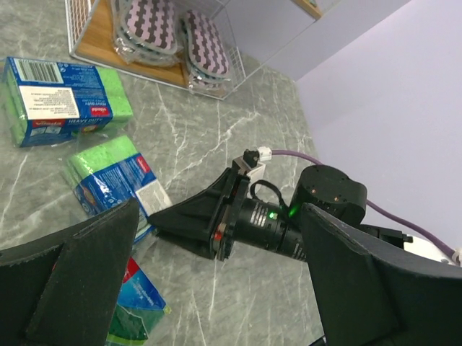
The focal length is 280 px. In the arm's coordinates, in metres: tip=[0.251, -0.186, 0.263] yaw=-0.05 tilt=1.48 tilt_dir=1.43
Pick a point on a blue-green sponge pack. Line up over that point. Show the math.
Blue-green sponge pack: pixel (55, 101)
Spot straight below the gripper: (69, 279)
Error right in the picture ≈ -0.083 m
Error up in the picture ≈ 0.160 m
Picture right, in the arm's axes = (cos(yaw), sin(yaw)) = (cos(-0.05), sin(-0.05)) = (0.999, -0.050)
Picture up, in the arm's axes = (-sin(yaw), cos(yaw)) = (0.050, 0.999)
Move = error right · picture right + error up · picture up = -0.083 · (0.999, -0.050) + 0.160 · (0.050, 0.999) = (-0.075, 0.164) m
Goal = tip + move = (0.251, -0.186) + (-0.075, 0.164) = (0.176, -0.022) m
Distance to move = √((-0.075)² + 0.164²) = 0.180 m
Already lined up (within 0.02 m)? 0.180 ≥ 0.02, so no
